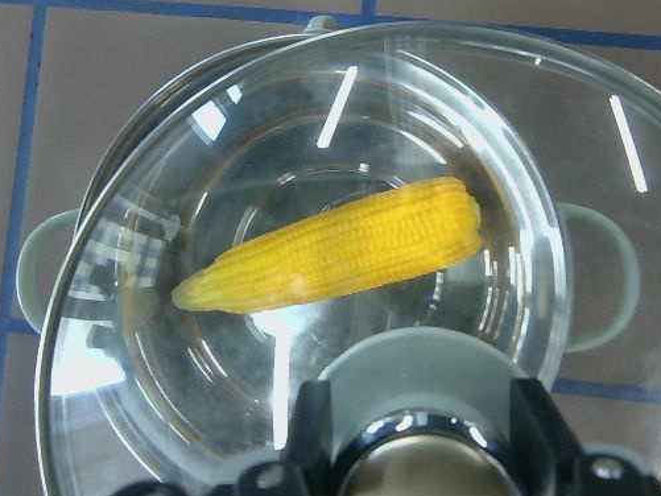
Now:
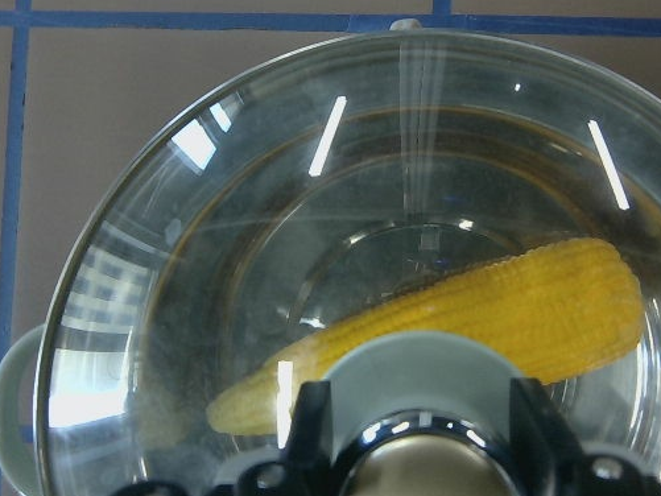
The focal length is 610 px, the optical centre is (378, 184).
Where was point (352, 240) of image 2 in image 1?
[285, 179]
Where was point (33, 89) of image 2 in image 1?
[47, 55]
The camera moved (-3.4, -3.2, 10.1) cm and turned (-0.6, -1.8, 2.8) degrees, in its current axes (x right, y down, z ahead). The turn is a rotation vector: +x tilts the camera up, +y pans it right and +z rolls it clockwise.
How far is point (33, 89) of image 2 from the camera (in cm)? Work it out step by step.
In image 1: (47, 55)
Lens distortion: small
Without the rotation = (47, 55) rotated by (0.6, 1.8, -2.8) degrees = (65, 66)
Disparity in x = 65 - 33 = 32 px
Pixels from centre = 65 - 378 = -313 px
Depth = (focal length · move right - pixels from centre · move ahead) / disparity = (610 · (-3.4) - (-313) · 10.1) / 32 = (-2074 - (-3161.3)) / 32 = 1087.3 / 32 = 34.0 cm
